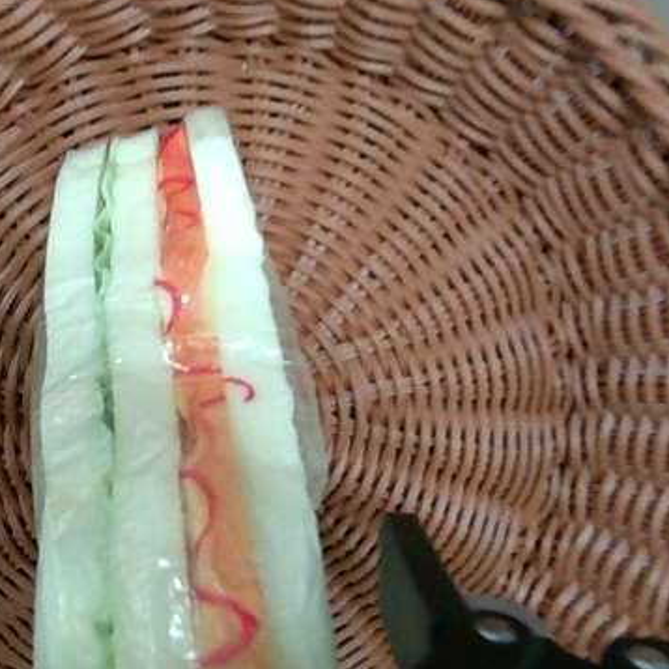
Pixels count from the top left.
Am I, at my fingertips, closer than 9 centimeters to the sandwich at <180, 456>? Write 1 for yes and 0 for no. -> 1
Am I, at my fingertips, closer than 20 centimeters to the round reddish-brown basket at <526, 288>? Write 1 for yes and 0 for no. -> 1
